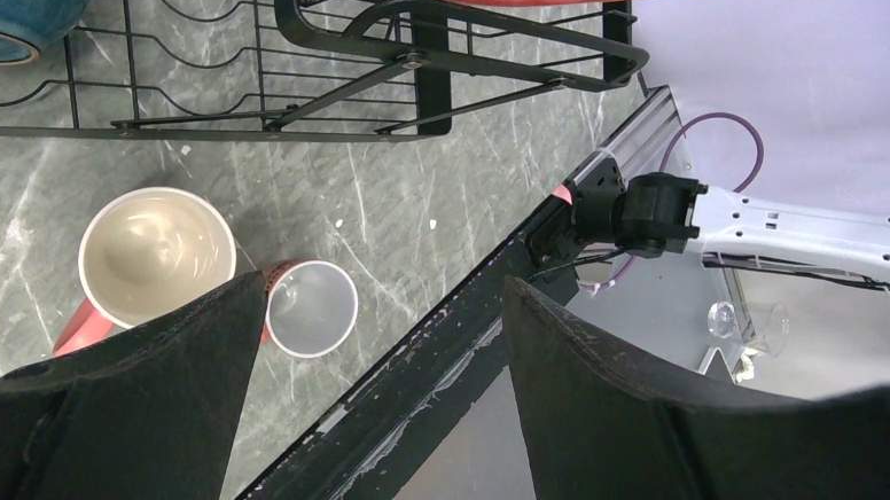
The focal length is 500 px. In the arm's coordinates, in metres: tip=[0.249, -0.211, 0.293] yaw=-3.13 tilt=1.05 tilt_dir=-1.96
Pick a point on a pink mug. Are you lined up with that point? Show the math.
Pink mug: at (158, 241)
Spot straight below the gripper: (211, 263)
Error right in the image ≈ -0.025 m
Error up in the image ≈ 0.015 m
Image right, in the arm's axes = (cos(yaw), sin(yaw)) = (cos(-3.13), sin(-3.13)) = (-1.000, -0.012)
Image up, in the arm's axes = (-sin(yaw), cos(yaw)) = (0.012, -1.000)
Move = error right × image right + error up × image up = -0.025 × (-1.000, -0.012) + 0.015 × (0.012, -1.000) = (0.025, -0.015) m
New position = tip + move = (0.249, -0.211) + (0.025, -0.015) = (0.274, -0.226) m
Distance to move = √(0.025² + (-0.015)²) = 0.029 m
Lined up (within 0.02 m)? 0.029 ≥ 0.02, so no
